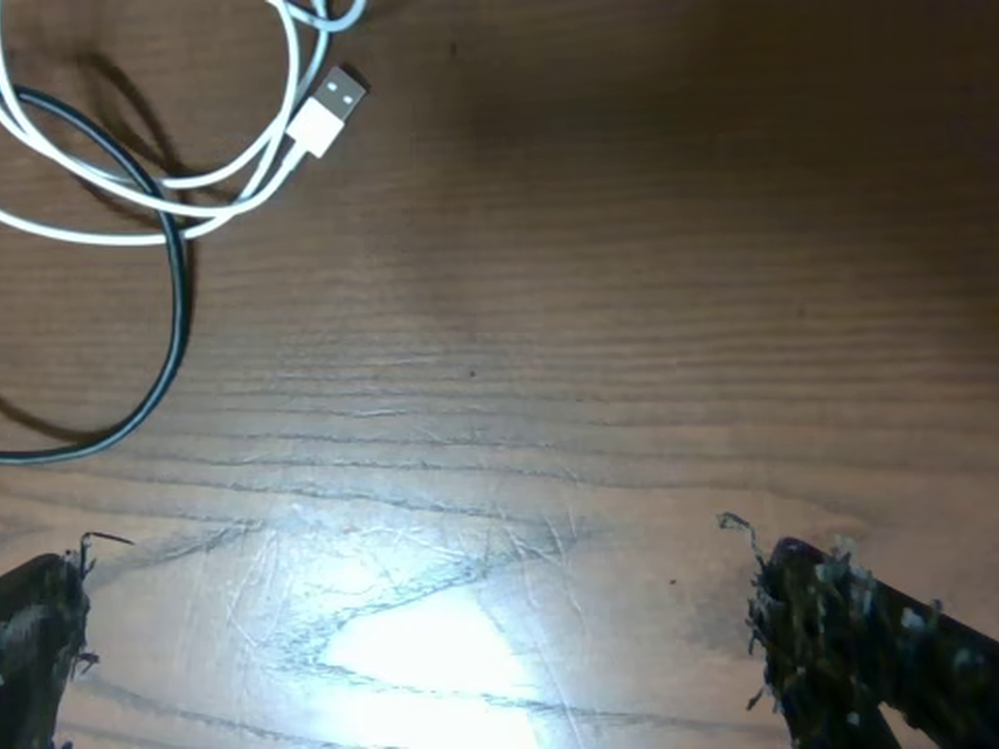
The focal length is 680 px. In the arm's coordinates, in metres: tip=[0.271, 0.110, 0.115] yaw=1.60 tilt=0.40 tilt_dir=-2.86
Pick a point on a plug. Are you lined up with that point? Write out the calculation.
Plug: pixel (315, 127)
Where the gripper would land: (446, 464)
Gap right in the picture ~ -0.042 m
Gap up in the picture ~ 0.107 m
Picture right, in the arm's axes = (cos(yaw), sin(yaw)) = (cos(1.60), sin(1.60)) = (-0.029, 1.000)
Picture up, in the arm's axes = (-sin(yaw), cos(yaw)) = (-1.000, -0.029)
Move = gap right * picture right + gap up * picture up = -0.042 * (-0.029, 1.000) + 0.107 * (-1.000, -0.029) = (-0.106, -0.045) m
Target = tip + move = (0.271, 0.110) + (-0.106, -0.045) = (0.165, 0.065) m
Distance to move = sqrt((-0.106)**2 + (-0.045)**2) = 0.115 m
Lined up (within 0.02 m)? 0.115 >= 0.02, so no
